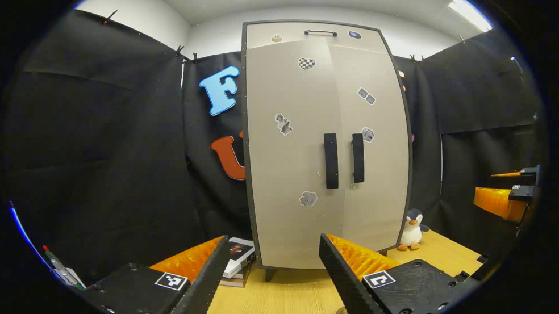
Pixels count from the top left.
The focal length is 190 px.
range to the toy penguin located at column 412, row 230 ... 56.9 cm
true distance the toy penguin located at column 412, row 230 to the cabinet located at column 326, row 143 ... 62.6 cm
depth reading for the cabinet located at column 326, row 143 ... 41.0 cm
